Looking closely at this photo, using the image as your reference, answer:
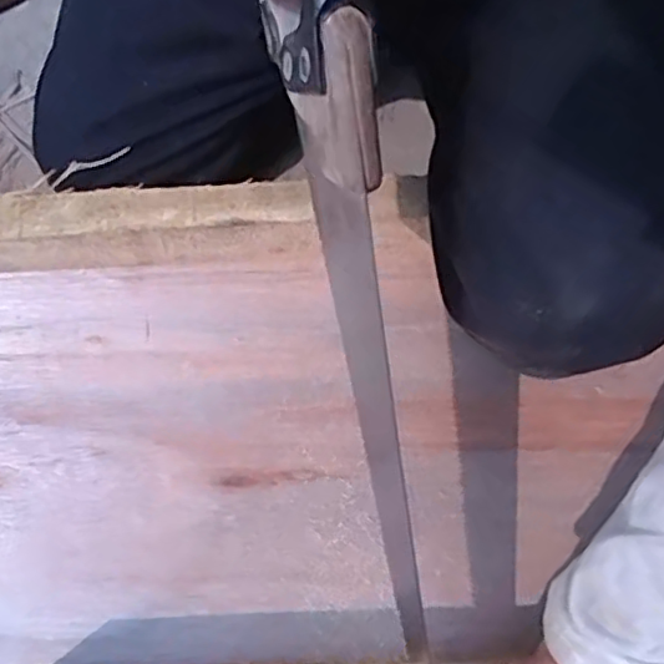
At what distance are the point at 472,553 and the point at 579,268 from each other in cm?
22.4

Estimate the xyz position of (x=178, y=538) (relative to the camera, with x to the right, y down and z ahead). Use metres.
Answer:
(-0.107, 0.145, 0.474)

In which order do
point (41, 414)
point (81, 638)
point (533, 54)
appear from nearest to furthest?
point (533, 54) → point (81, 638) → point (41, 414)

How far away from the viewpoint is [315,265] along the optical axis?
556 mm

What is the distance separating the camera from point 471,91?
0.420 metres

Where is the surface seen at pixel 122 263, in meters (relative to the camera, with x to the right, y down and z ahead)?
(-0.161, -0.051, 0.530)

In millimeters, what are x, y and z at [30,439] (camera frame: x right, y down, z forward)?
(-217, 77, 482)

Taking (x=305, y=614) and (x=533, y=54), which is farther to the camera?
(x=305, y=614)

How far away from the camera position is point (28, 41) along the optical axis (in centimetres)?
64.3

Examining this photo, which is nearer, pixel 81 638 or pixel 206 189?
pixel 81 638

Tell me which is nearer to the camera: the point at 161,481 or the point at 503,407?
the point at 161,481

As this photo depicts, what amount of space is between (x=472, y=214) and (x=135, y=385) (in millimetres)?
262

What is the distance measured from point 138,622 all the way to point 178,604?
0.029 metres

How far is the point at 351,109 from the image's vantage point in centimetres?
29.5

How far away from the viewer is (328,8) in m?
0.289

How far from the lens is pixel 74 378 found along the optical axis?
50.0 centimetres

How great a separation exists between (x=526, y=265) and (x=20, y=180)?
444 mm

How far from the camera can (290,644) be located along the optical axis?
45.9 cm

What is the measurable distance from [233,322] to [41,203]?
161 mm

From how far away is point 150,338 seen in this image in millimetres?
517

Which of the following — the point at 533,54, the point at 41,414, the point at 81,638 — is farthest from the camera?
the point at 41,414

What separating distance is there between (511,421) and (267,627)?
0.228 metres

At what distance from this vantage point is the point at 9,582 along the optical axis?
445 mm
